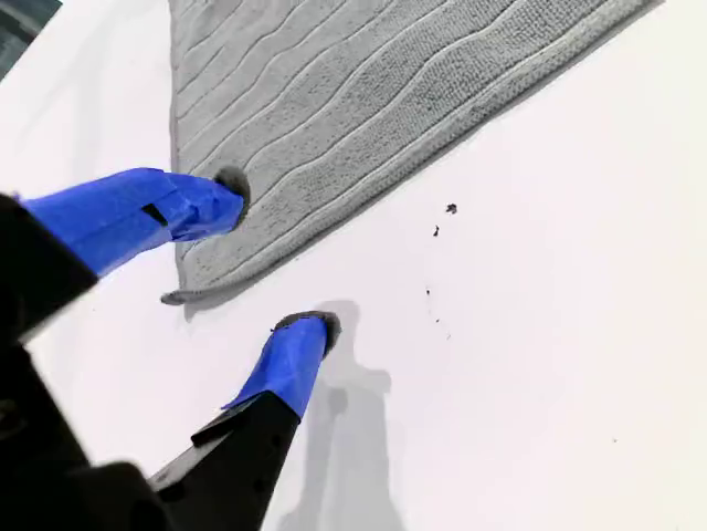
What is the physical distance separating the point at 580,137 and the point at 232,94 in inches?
6.60

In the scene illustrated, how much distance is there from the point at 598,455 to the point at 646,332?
29 mm

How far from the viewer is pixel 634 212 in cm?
12.1

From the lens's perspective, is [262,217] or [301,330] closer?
[301,330]

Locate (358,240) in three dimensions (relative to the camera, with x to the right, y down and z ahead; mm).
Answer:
(0, -8, 171)

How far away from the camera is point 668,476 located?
4.02 inches

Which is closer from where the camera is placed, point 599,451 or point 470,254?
point 599,451

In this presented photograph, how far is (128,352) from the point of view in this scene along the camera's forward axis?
0.765 feet

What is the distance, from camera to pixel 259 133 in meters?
0.218

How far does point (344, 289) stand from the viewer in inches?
6.61

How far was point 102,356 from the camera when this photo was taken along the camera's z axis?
0.247 m

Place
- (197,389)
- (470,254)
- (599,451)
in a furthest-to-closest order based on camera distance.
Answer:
1. (197,389)
2. (470,254)
3. (599,451)

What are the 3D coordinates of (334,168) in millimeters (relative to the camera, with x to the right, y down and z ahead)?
(-9, -36, 185)

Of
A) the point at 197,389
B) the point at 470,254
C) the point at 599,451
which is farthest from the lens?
the point at 197,389

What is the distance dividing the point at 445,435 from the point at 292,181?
0.112 m

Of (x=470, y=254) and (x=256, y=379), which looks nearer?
(x=256, y=379)

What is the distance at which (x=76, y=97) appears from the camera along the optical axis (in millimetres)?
387

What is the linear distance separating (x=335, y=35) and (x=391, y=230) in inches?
3.59

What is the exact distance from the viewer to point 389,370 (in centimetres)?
14.9

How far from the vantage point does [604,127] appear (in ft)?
0.433

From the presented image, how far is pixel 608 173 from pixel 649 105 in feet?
0.064

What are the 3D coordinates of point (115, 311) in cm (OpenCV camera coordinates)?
(-12.2, 2.3, 25.2)

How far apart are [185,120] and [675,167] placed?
9.05 inches
